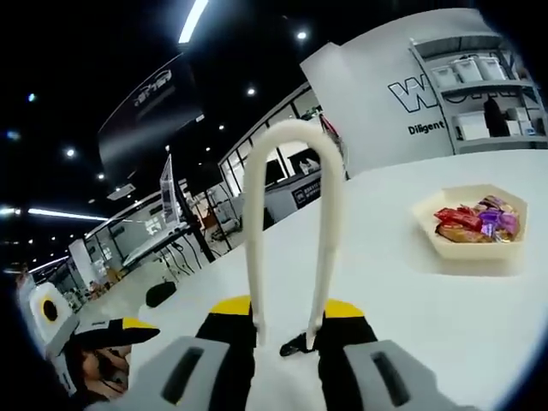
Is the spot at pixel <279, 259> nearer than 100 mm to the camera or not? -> No.
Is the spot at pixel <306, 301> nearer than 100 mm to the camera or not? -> No.
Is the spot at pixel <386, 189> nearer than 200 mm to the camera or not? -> No.
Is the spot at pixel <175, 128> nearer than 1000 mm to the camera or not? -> Yes.
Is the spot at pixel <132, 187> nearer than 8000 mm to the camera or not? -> Yes.
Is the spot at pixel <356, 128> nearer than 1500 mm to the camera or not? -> No.
